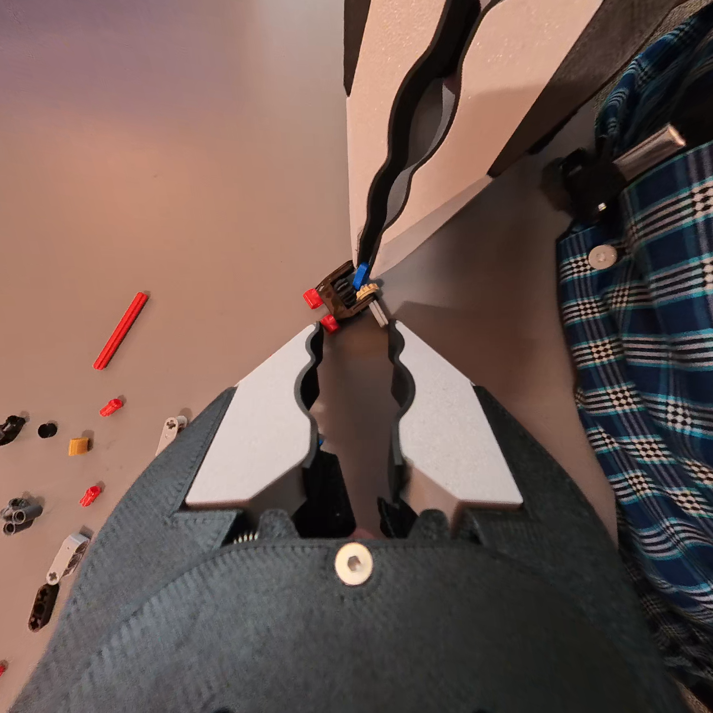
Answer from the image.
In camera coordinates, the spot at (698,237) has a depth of 8.2 cm.
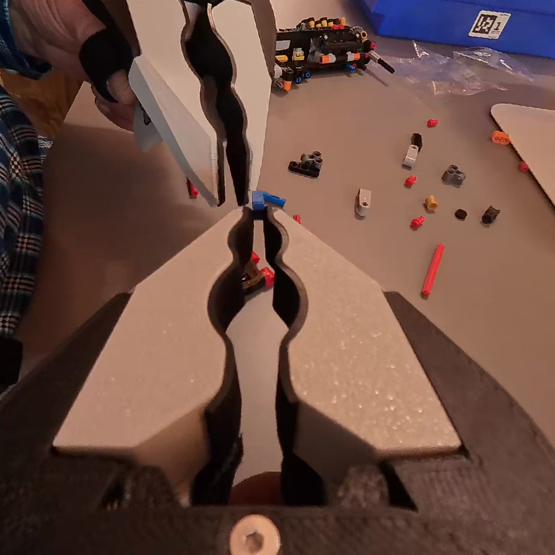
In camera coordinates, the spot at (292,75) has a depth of 37.8 cm.
